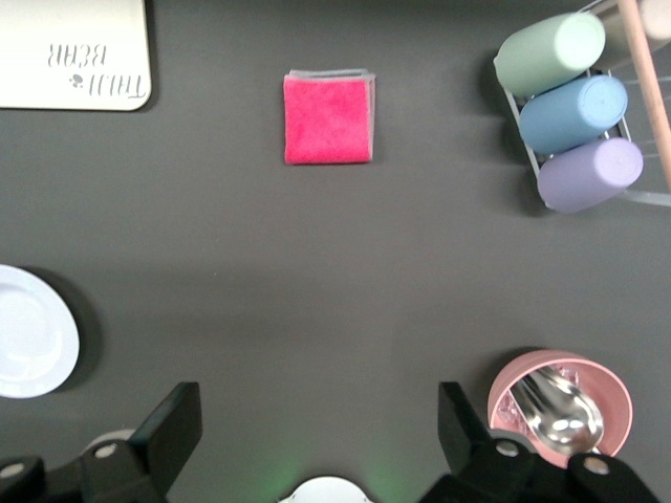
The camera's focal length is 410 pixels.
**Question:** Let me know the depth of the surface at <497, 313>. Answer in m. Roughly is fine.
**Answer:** 0.62 meters

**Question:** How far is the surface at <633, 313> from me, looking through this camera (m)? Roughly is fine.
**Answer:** 0.61 meters

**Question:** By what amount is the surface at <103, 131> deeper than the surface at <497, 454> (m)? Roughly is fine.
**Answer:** 0.47 meters

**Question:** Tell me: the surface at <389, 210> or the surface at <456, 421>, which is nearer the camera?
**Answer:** the surface at <456, 421>

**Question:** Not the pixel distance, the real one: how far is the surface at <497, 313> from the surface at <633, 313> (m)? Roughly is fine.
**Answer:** 0.21 meters

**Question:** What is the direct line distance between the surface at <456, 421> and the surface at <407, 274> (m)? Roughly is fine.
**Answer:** 0.49 meters

